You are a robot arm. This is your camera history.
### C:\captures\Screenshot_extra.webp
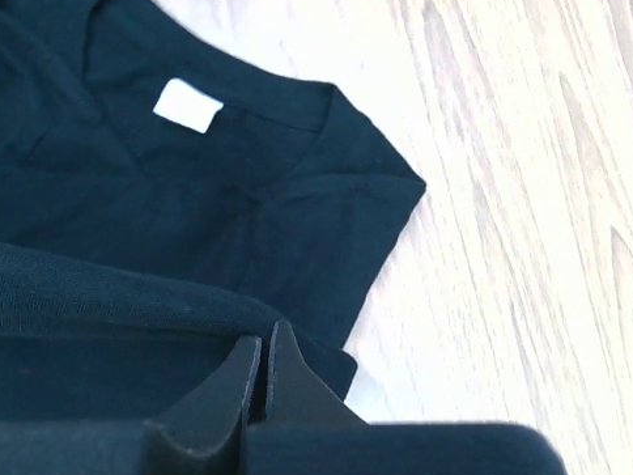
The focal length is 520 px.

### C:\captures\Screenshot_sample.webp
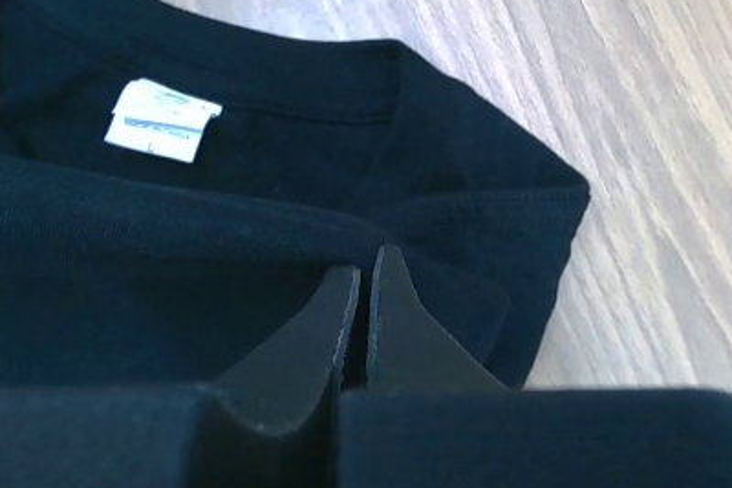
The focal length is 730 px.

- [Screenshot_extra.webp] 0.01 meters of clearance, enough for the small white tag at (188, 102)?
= nope
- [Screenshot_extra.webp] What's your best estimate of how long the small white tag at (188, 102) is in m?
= 0.033
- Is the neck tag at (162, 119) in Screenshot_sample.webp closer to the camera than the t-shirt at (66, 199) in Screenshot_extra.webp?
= yep
